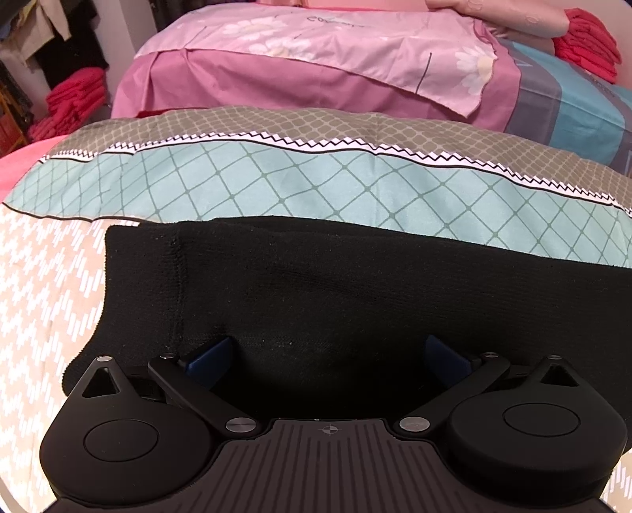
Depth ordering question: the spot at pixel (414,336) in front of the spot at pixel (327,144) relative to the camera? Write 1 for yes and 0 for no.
1
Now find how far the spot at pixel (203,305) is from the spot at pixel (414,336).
0.109 m.
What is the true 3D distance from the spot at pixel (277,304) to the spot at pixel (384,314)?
0.052 m.
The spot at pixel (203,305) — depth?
0.145 m.
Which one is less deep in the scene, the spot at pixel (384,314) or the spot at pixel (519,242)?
The spot at pixel (384,314).
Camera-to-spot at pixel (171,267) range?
0.148 m.
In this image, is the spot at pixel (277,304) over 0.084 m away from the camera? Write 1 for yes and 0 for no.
1
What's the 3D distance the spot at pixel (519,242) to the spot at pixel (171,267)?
0.218 m.
